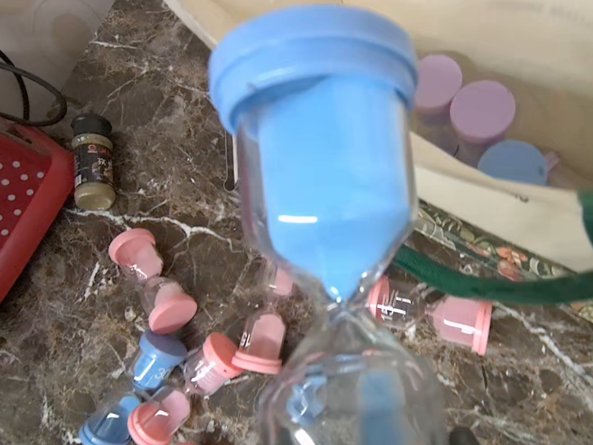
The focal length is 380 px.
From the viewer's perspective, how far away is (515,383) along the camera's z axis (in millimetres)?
274

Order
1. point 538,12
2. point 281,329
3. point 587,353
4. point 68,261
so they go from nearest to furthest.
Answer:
point 538,12
point 587,353
point 281,329
point 68,261

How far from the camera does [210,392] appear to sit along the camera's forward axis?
0.357 m

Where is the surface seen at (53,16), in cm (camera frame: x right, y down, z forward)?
(-35.2, -28.5, 65.6)

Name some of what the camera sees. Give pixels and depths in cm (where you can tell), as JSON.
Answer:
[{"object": "blue hourglass", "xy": [324, 160]}, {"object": "spice jar", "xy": [92, 173], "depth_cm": 49.0}]

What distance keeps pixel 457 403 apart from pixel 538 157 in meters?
0.189

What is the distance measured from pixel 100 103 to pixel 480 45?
500 millimetres

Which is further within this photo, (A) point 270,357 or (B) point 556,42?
(A) point 270,357

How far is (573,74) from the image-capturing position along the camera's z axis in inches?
9.54

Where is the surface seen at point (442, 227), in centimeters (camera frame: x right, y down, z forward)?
(13.3, 0.4, 32.9)

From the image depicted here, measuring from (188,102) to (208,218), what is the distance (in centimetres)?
15.6

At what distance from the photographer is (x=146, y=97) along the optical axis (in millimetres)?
547

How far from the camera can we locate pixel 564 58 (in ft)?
0.784

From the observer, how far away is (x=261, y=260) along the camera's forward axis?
1.323ft

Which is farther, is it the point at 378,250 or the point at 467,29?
the point at 467,29

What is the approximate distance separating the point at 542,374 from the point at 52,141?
59.8 centimetres

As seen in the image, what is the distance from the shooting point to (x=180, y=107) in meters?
0.517

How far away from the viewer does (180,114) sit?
1.679ft
